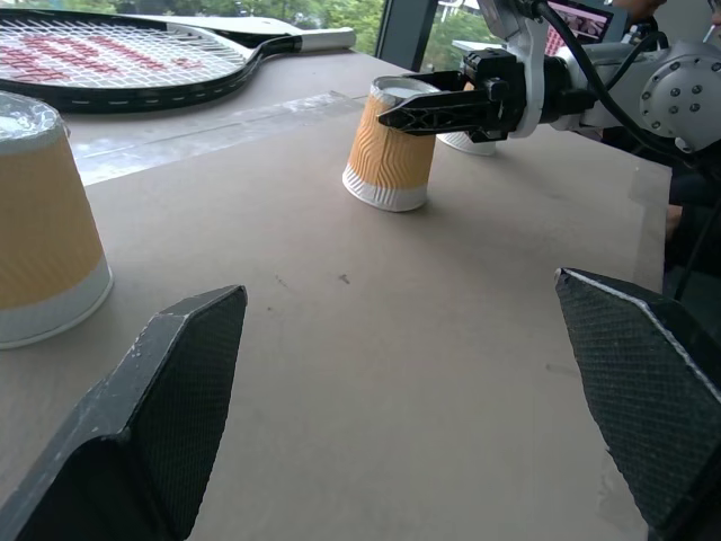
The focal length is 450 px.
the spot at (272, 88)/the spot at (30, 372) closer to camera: The spot at (30, 372)
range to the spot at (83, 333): 19 centimeters
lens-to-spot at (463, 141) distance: 49 centimeters
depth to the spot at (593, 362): 9 centimeters
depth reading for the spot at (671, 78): 29 centimeters
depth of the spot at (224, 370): 9 centimeters
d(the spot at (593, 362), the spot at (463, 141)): 44 centimeters
